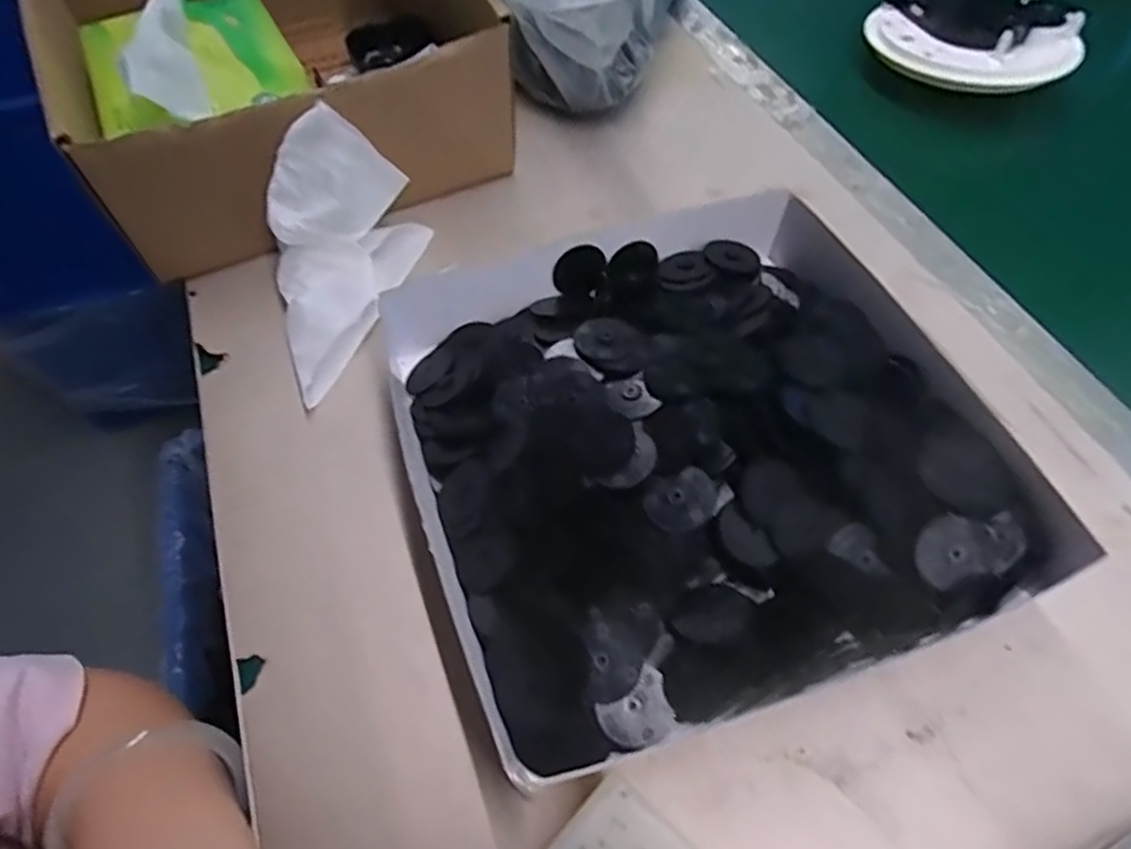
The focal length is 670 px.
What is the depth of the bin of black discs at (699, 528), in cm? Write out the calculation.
Edge pixels: (493, 746), (1086, 527)
Actual size ≈ 25.6 cm
Size in pixels = √((1086 - 493)² + (746 - 527)²) = 632 px
Distance from the camera = focal length × actual size / size in pixels = 670 × 25.6 / 632 = 27.1 cm
